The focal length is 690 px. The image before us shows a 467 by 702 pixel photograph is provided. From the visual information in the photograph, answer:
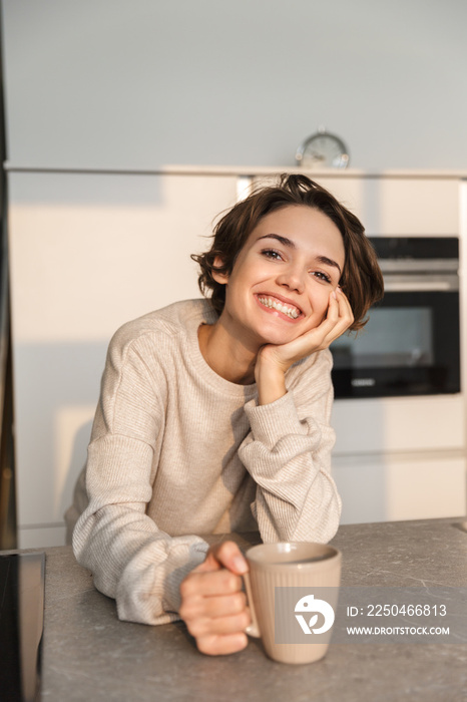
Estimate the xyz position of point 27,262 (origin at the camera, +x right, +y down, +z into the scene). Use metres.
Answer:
(-0.71, -0.31, 2.40)

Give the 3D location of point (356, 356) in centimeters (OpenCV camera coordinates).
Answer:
(48, 2, 268)

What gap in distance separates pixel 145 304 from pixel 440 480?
1310 millimetres

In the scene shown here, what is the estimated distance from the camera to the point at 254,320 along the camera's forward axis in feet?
4.27

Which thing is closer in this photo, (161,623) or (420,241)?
(161,623)

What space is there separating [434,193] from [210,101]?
0.99m

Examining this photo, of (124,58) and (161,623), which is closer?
(161,623)

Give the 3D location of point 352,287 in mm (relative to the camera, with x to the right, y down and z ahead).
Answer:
(254, -136, 1479)

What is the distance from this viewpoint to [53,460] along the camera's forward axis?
2.41m

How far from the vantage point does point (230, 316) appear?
4.53 ft

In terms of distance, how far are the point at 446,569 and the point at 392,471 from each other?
1.74 metres

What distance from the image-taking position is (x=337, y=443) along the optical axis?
2.58 metres

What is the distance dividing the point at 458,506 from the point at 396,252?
1.01m

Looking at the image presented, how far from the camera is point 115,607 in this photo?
0.84 meters

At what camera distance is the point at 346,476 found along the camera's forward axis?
2594mm

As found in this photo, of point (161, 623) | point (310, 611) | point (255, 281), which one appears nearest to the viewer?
point (310, 611)

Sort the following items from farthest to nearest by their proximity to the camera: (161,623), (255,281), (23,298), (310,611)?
(23,298) > (255,281) > (161,623) > (310,611)

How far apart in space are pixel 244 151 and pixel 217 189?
453mm

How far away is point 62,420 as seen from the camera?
2410 millimetres

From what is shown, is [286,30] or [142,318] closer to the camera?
[142,318]

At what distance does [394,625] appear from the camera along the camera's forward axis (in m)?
0.73

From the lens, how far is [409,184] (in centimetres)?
267

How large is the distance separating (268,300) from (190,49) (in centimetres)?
194
